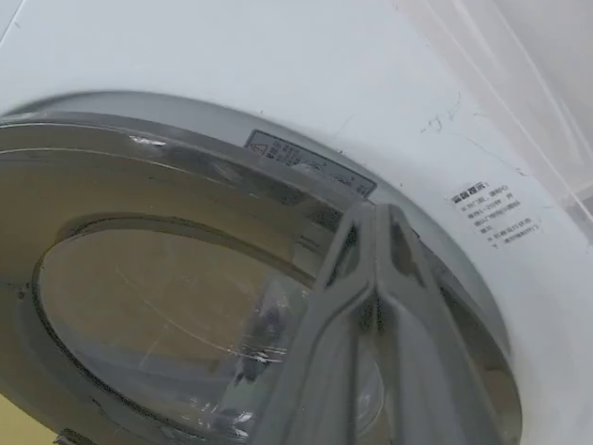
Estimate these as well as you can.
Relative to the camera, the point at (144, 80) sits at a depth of 0.26 m.
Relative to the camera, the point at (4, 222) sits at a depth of 0.34 m.
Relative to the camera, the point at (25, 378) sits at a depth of 0.49 m.
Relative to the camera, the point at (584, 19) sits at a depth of 0.58 m.
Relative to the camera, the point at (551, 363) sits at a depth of 0.31 m.
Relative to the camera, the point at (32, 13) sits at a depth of 0.26 m.
